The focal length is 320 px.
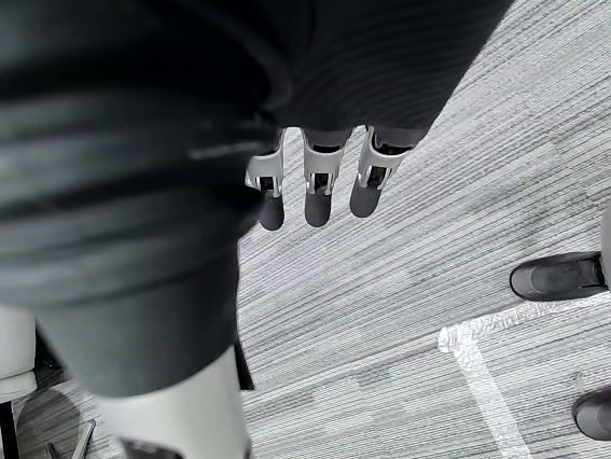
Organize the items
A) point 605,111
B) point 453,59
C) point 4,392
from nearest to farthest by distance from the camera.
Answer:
1. point 453,59
2. point 605,111
3. point 4,392

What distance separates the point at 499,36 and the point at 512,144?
18.8 cm

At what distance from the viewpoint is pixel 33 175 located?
0.133 feet

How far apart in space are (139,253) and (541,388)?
2.076 ft

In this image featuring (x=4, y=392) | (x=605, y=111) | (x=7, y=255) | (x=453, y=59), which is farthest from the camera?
(x=4, y=392)

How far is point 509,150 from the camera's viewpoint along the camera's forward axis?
53.8cm

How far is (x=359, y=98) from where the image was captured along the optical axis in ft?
0.24

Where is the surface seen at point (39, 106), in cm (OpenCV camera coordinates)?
(-3.1, -1.4, 3.8)

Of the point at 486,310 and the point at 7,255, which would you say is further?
the point at 486,310

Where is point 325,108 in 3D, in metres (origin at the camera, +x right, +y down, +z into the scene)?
(0.004, -0.027, 0.074)

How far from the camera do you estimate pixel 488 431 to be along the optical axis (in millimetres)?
518

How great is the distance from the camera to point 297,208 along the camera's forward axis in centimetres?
71.9

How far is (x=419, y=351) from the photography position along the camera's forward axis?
1.885 ft

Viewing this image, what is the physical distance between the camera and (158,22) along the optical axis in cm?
3.9

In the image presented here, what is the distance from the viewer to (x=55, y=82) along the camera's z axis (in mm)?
37

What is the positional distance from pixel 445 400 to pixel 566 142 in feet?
1.49

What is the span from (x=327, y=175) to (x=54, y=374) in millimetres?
1338

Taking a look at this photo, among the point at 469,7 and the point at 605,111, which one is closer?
the point at 469,7

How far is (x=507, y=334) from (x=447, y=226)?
0.19 meters

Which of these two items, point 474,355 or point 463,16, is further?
point 474,355

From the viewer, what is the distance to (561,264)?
469 mm

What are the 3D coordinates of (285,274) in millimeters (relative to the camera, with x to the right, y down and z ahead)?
(-47, 102, 728)

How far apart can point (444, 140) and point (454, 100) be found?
0.07 m
